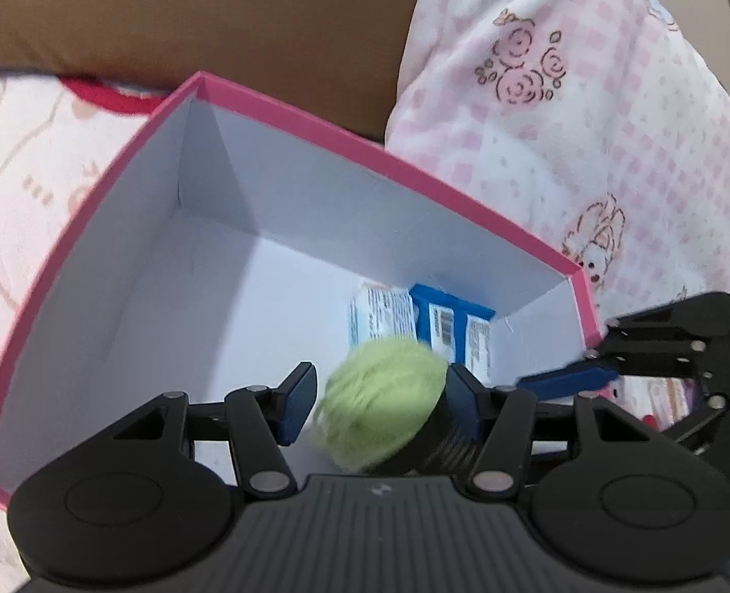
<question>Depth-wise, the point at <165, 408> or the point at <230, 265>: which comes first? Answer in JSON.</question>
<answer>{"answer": "point at <165, 408>"}</answer>
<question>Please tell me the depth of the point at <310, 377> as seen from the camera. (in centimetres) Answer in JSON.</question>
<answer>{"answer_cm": 13.4}</answer>
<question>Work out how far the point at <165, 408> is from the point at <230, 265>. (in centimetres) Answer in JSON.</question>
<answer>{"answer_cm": 18.5}</answer>
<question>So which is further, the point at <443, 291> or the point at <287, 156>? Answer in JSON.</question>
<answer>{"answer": "point at <443, 291>"}</answer>
